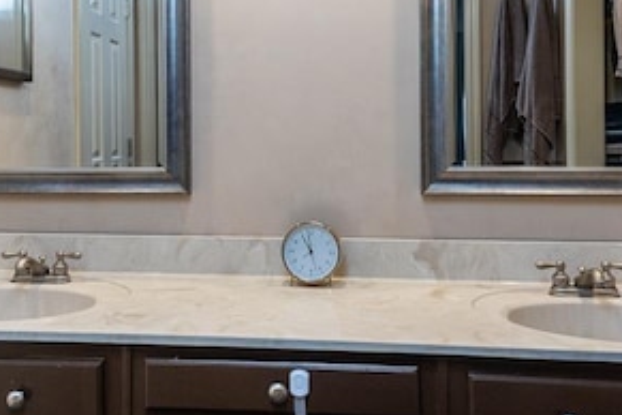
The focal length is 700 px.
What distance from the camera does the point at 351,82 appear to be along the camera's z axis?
181 cm

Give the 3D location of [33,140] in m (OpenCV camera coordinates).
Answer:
(-0.76, -0.19, 1.89)

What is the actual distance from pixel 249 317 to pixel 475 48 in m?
0.87

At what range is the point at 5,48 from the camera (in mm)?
1880

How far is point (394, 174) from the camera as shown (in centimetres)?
182

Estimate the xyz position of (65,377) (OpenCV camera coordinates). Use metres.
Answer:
(-0.47, 0.32, 1.37)

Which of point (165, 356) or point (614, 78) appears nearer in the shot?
point (165, 356)

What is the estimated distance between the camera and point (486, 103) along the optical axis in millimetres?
1764

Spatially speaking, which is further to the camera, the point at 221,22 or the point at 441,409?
the point at 221,22

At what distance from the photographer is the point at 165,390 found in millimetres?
1379

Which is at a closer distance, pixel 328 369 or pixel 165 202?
pixel 328 369

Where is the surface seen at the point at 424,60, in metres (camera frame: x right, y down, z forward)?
(0.29, -0.37, 1.77)

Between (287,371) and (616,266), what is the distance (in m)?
0.86

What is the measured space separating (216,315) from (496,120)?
841 mm

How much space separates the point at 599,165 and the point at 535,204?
179 millimetres

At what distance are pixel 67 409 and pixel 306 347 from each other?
1.56ft

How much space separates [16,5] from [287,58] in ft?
2.54

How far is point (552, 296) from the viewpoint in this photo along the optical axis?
5.51 feet

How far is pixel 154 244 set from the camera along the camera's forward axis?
1.89 meters

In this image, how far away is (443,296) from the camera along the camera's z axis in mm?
1677

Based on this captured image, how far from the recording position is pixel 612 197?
176cm
